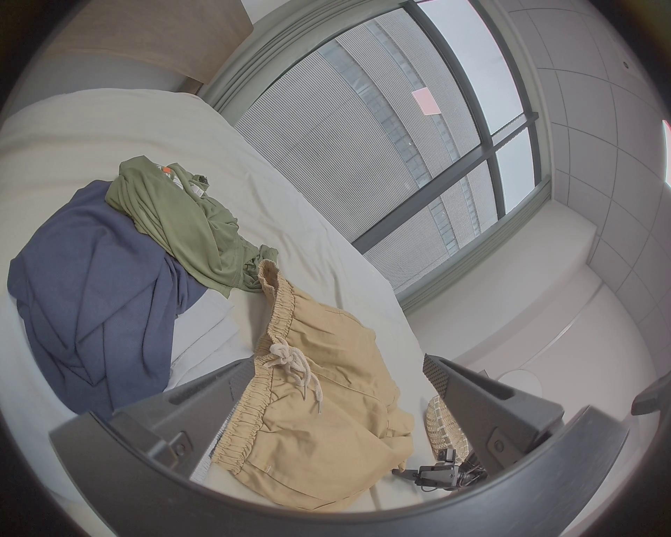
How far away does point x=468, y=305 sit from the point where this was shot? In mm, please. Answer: Close to 1709 millimetres.
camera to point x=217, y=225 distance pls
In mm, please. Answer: Roughly 233 millimetres.
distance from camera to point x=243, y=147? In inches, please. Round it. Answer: It's about 28 inches away.
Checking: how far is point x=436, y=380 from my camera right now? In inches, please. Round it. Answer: Maybe 3 inches.
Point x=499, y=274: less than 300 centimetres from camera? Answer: Yes
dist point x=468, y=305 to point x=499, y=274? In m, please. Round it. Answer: 0.52 metres or so.
